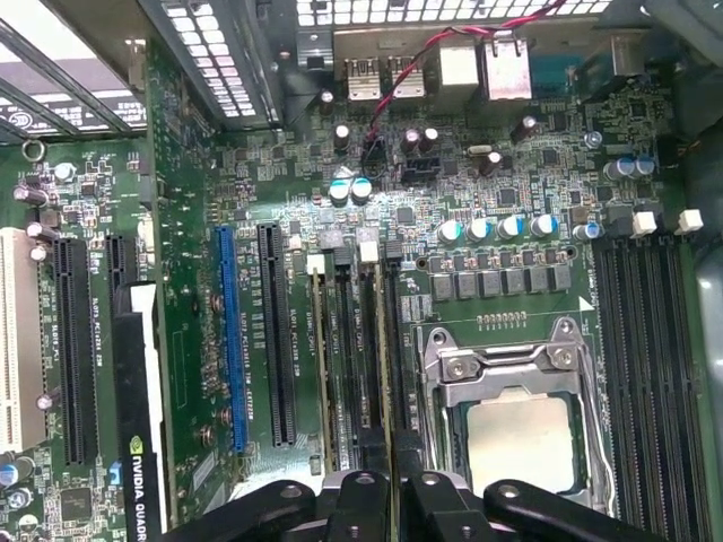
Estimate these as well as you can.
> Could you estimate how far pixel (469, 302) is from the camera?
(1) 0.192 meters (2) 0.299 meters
1
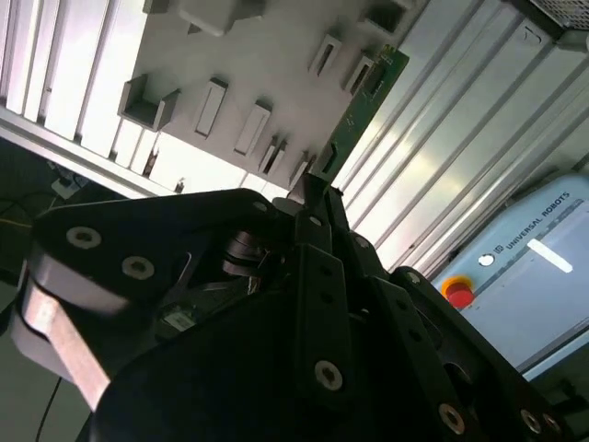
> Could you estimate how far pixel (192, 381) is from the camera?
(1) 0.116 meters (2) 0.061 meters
2
